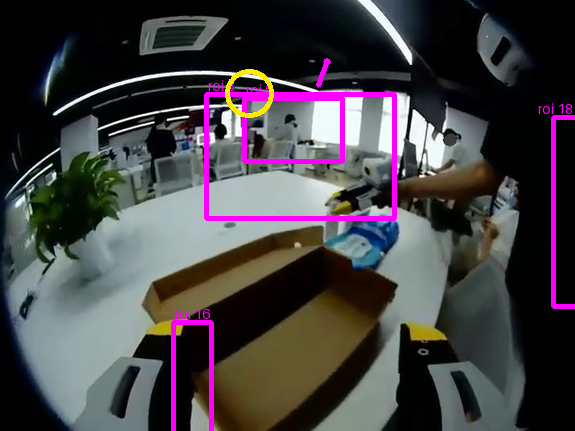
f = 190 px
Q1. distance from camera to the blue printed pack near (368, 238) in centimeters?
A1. 47.5

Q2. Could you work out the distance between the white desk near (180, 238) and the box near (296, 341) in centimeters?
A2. 45.0

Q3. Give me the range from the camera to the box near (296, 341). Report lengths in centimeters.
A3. 26.1

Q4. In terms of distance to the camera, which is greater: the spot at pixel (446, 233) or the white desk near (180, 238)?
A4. spot at pixel (446, 233)

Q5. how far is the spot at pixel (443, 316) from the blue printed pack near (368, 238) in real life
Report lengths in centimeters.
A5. 28.1

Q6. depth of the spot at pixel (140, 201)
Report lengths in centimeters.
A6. 240.7

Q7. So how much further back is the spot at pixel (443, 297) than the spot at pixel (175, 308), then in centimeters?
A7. 12.2

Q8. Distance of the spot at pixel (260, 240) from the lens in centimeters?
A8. 43.5

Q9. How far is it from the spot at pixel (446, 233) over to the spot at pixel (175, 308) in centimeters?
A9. 91.0

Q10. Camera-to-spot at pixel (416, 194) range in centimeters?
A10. 41.3

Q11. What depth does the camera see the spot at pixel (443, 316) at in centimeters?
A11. 29.3

